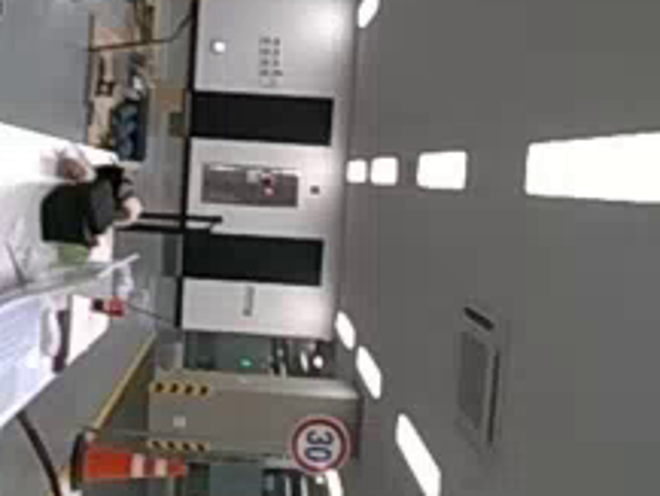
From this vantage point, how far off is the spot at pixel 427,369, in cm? 545 cm
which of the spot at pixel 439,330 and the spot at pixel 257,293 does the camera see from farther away the spot at pixel 257,293
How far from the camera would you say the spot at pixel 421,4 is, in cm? 621 cm
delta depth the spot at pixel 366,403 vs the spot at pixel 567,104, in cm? 420 cm
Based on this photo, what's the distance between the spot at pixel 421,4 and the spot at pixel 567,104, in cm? 324 cm
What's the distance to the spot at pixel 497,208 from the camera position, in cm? 422 cm
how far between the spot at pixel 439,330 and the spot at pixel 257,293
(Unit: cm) 479 cm
